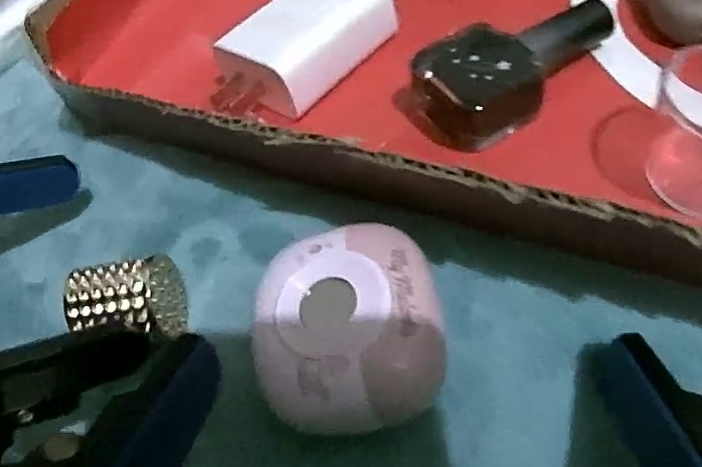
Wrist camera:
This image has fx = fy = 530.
Operator: A vertical partition drawn in the image halfway between the pink rounded cube at 350,343 and the dark nail polish bottle at 492,81 splits the picture in two. Which part holds the pink rounded cube at 350,343: left or right?
Robot: left
Operator: If the dark nail polish bottle at 492,81 is towed to the right on screen, is it being pulled toward the pink rounded cube at 350,343?
Robot: no
